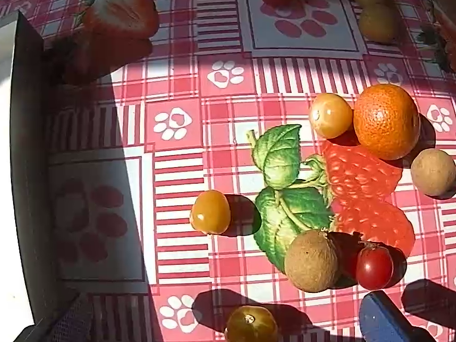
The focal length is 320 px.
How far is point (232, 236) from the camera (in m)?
0.149
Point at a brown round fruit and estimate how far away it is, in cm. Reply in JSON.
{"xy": [311, 262], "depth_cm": 12.2}
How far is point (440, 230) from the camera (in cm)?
14.6
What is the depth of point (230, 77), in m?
0.165
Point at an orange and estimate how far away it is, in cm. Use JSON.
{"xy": [386, 119], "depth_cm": 12.6}
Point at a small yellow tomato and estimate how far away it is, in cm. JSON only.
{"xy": [210, 211], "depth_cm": 13.7}
